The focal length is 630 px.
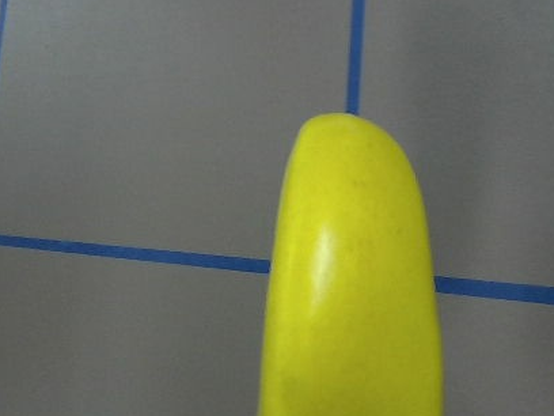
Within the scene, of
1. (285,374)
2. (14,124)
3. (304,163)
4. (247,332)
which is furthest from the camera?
(14,124)

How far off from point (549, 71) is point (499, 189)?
7.8cm

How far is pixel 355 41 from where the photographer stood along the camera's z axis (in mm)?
439

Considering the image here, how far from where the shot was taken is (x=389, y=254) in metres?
0.144

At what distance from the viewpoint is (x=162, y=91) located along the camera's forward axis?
52.1 centimetres

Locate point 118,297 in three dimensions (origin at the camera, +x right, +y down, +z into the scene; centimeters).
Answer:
(-13.0, 7.3, 52.3)

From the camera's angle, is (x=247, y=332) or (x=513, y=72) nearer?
(x=513, y=72)

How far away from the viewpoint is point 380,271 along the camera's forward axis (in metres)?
0.141

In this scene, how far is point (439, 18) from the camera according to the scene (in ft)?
1.347

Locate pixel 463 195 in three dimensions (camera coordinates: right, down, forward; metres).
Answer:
(0.117, -0.008, 0.394)

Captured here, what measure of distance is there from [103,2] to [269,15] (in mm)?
182

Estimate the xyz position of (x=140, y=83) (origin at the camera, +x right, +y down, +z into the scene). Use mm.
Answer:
(-118, -107, 534)

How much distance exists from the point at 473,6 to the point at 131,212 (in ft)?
1.020

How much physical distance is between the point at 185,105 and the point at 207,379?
0.703ft

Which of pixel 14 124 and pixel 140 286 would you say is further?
pixel 14 124

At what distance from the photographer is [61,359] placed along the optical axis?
547 millimetres

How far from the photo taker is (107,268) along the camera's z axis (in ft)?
1.744

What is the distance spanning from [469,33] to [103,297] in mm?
353

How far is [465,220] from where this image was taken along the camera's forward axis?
392 millimetres

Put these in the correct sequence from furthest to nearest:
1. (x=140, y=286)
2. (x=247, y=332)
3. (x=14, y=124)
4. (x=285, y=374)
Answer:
1. (x=14, y=124)
2. (x=140, y=286)
3. (x=247, y=332)
4. (x=285, y=374)

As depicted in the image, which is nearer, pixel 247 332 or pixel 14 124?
pixel 247 332

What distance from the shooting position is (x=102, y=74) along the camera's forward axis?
0.557 metres

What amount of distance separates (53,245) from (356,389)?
484mm
